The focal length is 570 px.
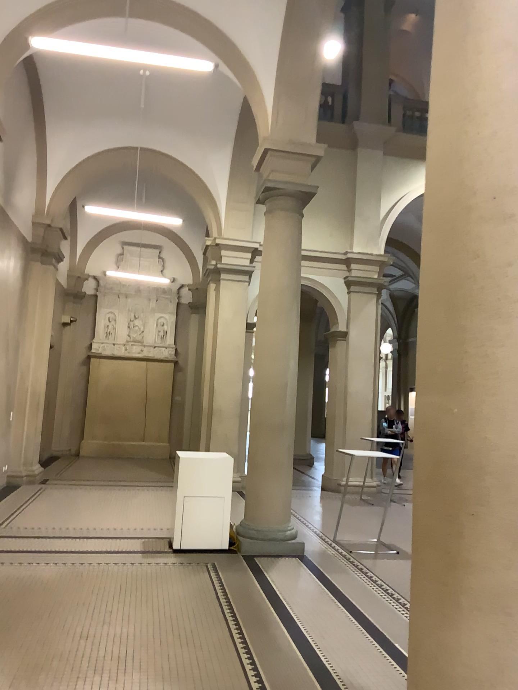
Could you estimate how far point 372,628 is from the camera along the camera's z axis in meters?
4.14

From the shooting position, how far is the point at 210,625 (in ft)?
13.4

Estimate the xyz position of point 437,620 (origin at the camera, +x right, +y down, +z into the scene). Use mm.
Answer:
(736, 1161, 2355)

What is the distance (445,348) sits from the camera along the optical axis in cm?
252

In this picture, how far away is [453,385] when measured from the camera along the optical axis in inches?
97.1

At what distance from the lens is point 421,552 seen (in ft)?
8.02

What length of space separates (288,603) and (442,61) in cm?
389

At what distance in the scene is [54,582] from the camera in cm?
458

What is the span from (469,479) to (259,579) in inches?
124

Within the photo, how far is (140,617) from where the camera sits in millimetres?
4129

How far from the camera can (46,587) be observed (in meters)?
4.47

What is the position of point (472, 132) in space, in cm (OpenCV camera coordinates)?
(96, -92, 256)

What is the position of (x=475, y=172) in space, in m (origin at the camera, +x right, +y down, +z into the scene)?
(0.95, -0.73, 2.52)

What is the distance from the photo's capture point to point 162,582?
4.78 meters

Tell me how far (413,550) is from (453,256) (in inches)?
51.1
